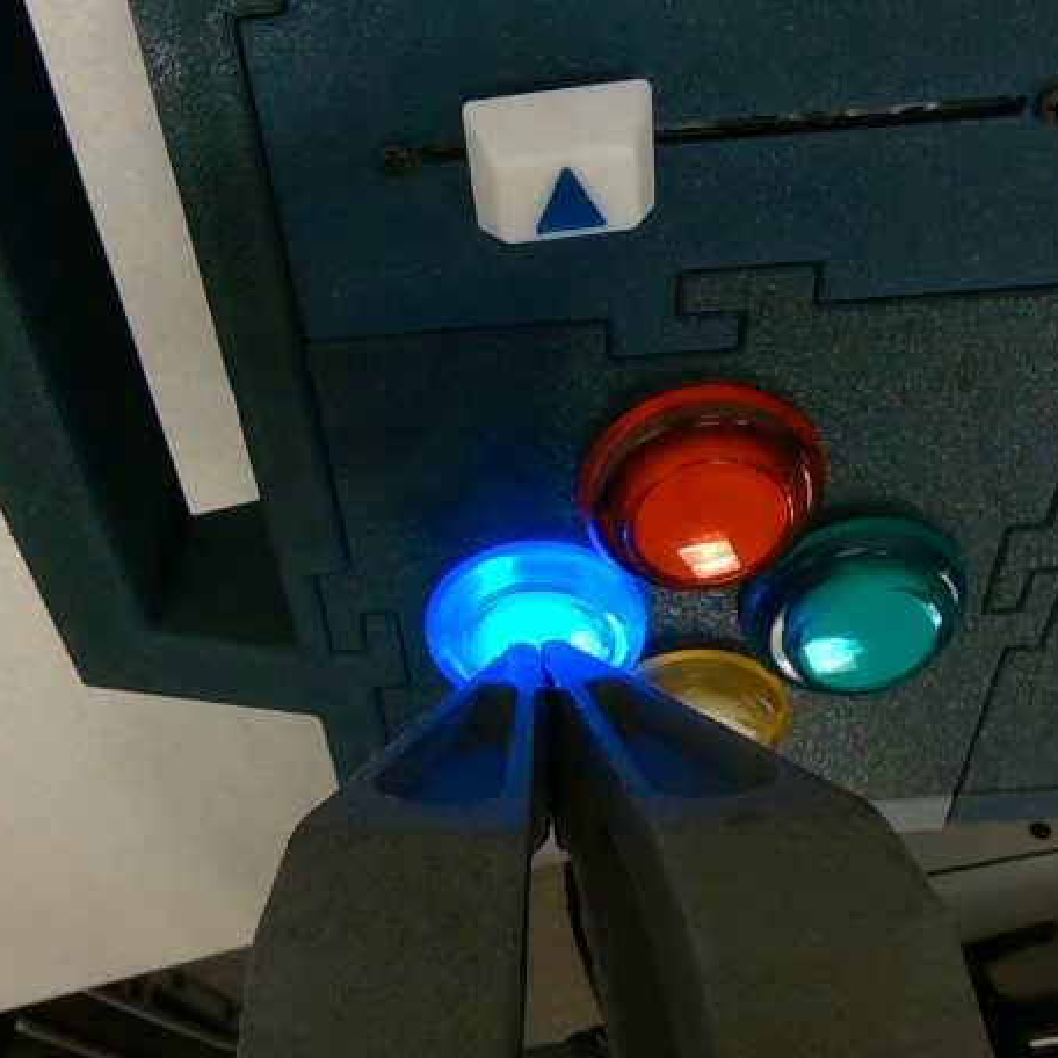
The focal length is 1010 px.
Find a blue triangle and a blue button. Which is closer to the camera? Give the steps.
Blue triangle: at (571, 212), depth ≈ 9.9 cm
Blue button: at (537, 609), depth ≈ 14.2 cm
Compare the depths: 9.9 < 14.2
Closer: blue triangle
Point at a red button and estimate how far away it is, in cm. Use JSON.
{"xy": [704, 486], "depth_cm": 12.8}
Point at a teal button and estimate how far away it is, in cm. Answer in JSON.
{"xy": [857, 604], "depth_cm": 14.2}
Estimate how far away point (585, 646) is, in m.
0.143
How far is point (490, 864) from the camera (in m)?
0.077
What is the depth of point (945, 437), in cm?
13.3
